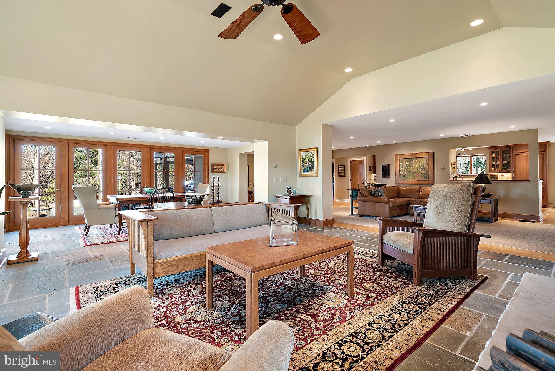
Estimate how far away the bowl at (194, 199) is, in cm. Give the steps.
Edge pixels: (185, 199), (203, 199)
Real span ≈ 31.2 cm
Apparent span = 203 − 185 = 18 px
Focal length ≈ 250 px
Distance from the camera = focal length × real span ÷ apparent span = 250 × 31.2 ÷ 18 = 433.3 cm
